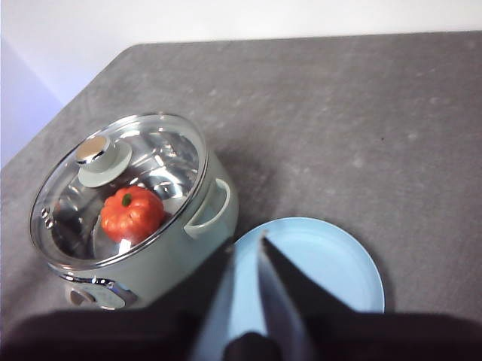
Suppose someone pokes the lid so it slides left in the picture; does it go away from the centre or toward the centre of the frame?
Away from the centre.
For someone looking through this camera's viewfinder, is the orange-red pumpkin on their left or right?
Left.
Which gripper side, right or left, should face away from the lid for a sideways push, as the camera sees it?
Right.
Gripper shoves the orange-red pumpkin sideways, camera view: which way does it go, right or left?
Left.
